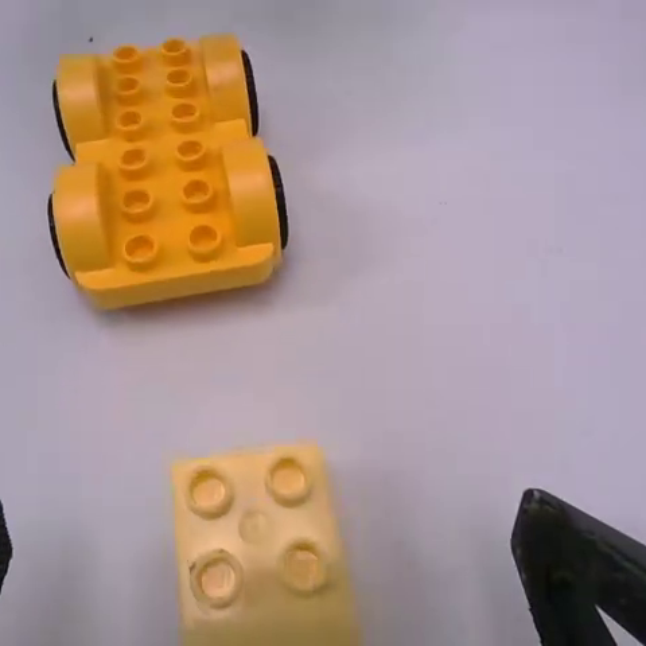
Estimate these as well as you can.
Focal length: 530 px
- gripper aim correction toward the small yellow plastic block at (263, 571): right: 0.1 cm; down: 0.9 cm
